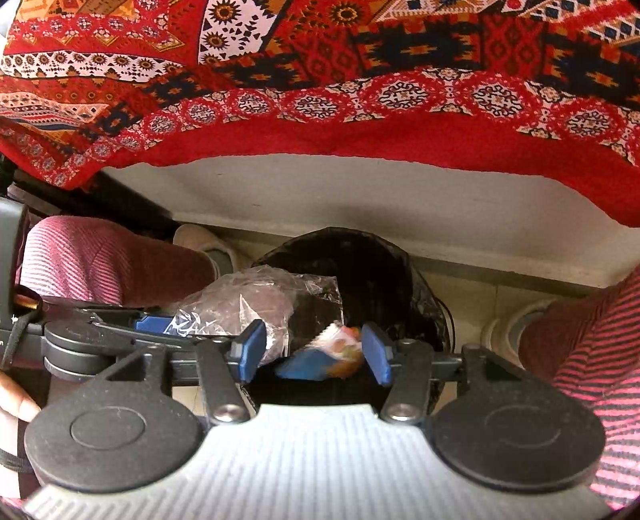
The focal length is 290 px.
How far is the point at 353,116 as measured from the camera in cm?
16.7

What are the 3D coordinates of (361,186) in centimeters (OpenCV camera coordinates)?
(5.4, -8.2, 35.0)

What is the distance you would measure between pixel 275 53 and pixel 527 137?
14.1 centimetres

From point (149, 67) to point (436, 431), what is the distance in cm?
24.7

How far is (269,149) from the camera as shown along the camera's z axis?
0.235m

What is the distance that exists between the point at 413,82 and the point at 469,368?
13.6 centimetres

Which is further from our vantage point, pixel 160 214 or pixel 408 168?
pixel 160 214

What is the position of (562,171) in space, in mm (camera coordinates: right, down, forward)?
(146, -50, 127)

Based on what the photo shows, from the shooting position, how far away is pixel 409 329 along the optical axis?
35.7 centimetres

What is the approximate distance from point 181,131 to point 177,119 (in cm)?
1.5

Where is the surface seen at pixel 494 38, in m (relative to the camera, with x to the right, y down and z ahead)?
(0.076, -0.093, 0.085)

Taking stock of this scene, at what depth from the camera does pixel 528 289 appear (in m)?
0.433

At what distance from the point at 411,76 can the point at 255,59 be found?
0.272 ft

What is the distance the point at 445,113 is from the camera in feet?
0.473

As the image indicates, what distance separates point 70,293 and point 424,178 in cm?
39.2

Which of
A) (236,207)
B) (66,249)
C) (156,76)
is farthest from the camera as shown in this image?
(236,207)

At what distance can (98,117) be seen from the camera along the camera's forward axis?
0.213 meters

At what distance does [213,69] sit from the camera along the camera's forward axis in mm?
152

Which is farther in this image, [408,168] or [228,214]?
[228,214]

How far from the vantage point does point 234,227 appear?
0.648m

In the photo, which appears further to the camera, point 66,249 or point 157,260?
point 157,260

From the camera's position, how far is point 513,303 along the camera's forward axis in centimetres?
44.6

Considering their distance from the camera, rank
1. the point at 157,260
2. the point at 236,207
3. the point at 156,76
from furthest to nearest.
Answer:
the point at 236,207, the point at 157,260, the point at 156,76
